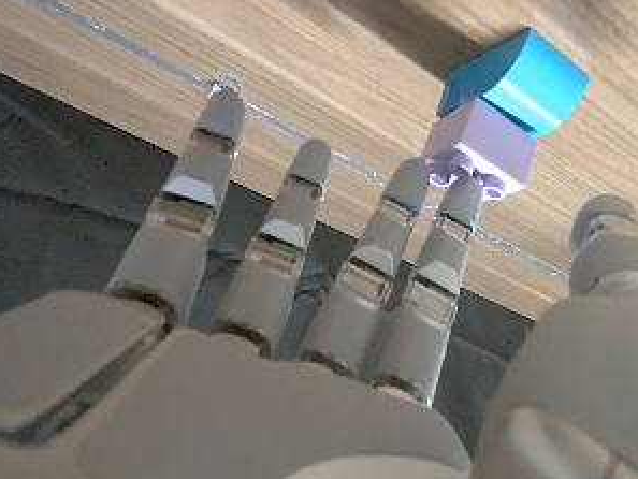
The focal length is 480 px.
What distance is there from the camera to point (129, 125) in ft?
1.698

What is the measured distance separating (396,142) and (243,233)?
34.1 centimetres

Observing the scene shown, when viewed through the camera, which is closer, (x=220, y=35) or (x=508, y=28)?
(x=508, y=28)

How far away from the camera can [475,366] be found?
0.721 meters

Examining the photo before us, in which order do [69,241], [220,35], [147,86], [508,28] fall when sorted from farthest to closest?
1. [69,241]
2. [147,86]
3. [220,35]
4. [508,28]

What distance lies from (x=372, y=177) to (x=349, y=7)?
7.59 inches

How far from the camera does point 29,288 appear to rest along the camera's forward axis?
538 mm

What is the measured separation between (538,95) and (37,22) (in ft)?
1.062

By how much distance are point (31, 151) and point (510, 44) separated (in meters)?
0.522

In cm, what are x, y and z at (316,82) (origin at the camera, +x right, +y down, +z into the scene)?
(0.1, -7.8, 26.0)

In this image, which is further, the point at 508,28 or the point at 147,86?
the point at 147,86

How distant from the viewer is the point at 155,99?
402 mm

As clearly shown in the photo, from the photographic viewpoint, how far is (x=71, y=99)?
51.1cm

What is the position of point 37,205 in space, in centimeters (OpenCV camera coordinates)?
(-28.9, -3.3, 54.0)

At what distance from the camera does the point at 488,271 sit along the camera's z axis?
1.763ft

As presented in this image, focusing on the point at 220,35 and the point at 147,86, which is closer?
the point at 220,35

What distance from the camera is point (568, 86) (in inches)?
6.15

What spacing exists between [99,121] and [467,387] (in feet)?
1.955

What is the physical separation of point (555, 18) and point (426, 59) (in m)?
0.059

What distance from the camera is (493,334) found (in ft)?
2.395

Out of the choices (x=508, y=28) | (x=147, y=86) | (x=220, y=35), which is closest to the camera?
(x=508, y=28)

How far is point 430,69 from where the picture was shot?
20.4cm

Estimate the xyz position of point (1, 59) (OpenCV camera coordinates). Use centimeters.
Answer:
(-27.6, -14.7, 46.2)
